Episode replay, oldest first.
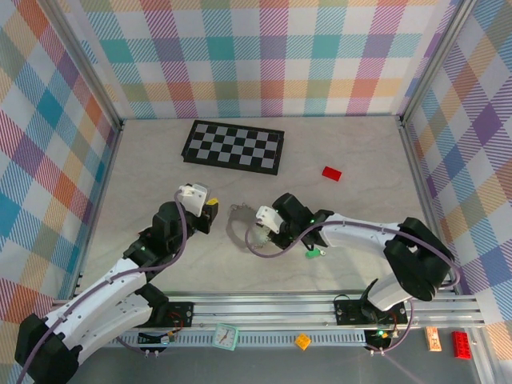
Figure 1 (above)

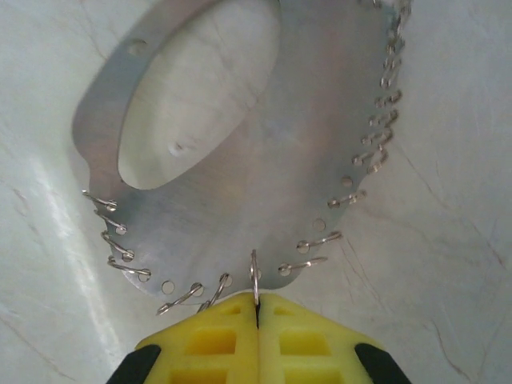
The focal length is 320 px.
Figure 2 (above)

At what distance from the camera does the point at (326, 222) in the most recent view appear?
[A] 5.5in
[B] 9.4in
A
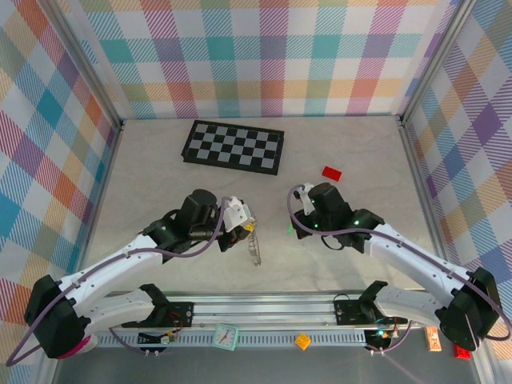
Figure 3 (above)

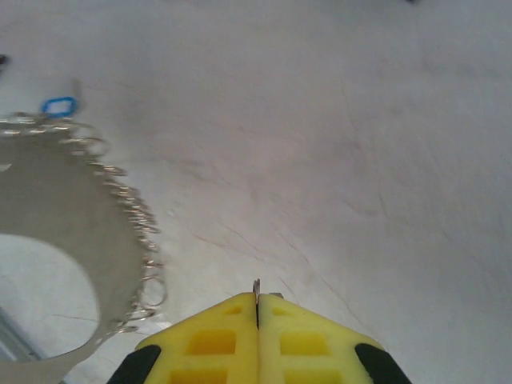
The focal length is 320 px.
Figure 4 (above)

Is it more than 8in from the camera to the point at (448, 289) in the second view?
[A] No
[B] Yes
A
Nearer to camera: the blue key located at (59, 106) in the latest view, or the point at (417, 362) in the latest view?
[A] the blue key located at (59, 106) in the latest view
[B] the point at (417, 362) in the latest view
B
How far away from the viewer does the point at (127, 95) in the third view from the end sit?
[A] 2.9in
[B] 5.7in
B
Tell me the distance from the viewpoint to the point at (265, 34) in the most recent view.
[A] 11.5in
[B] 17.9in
A
